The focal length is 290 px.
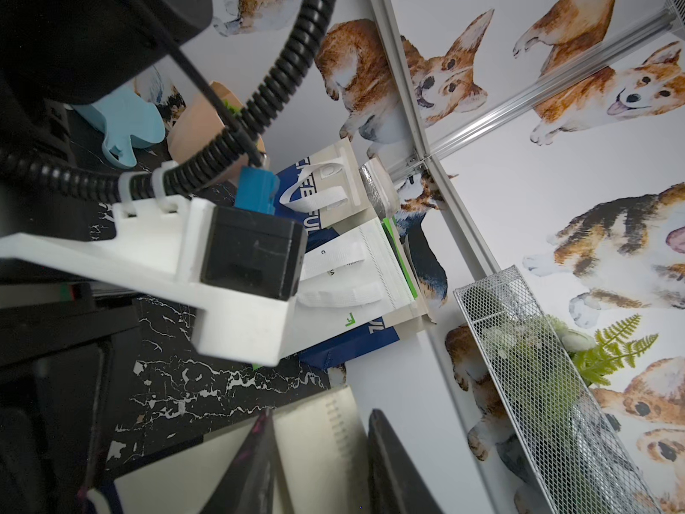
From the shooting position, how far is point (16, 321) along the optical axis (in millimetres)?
77

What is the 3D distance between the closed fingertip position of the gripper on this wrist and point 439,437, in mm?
586

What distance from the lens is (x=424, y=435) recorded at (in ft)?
1.913

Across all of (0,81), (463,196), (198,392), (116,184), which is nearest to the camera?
(0,81)

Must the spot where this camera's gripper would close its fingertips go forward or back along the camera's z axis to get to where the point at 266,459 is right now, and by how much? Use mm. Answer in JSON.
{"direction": "back", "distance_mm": 18}

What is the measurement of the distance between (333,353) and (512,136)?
0.653 m

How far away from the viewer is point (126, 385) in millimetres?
113

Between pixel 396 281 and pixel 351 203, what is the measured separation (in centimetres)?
14.4

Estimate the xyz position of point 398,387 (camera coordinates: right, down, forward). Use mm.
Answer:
(120, 267, 636)

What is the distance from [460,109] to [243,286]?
2.590ft

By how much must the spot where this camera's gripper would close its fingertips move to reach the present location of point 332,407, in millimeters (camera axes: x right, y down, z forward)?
(3, -6, -1)

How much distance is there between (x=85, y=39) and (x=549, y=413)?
571 millimetres

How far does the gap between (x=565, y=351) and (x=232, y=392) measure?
0.479 m

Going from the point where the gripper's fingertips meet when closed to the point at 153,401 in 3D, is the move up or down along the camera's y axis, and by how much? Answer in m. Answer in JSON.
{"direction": "down", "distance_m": 0.092}

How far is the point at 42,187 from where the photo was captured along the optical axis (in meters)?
0.101

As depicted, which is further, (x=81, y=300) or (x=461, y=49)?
(x=461, y=49)

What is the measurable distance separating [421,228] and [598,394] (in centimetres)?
43.8

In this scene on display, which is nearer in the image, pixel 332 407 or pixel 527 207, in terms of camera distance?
pixel 332 407

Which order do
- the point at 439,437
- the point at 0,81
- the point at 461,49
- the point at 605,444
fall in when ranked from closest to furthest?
the point at 0,81 → the point at 605,444 → the point at 439,437 → the point at 461,49

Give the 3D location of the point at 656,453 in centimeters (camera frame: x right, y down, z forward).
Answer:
(46.7, 27.3, 46.1)

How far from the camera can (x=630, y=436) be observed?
477 mm

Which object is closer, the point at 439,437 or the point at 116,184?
the point at 116,184

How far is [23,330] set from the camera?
78mm

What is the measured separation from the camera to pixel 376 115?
2.204 feet

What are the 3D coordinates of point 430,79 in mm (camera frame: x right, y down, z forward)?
(187, -359, 642)

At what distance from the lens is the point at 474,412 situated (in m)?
0.569

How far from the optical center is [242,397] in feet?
1.327
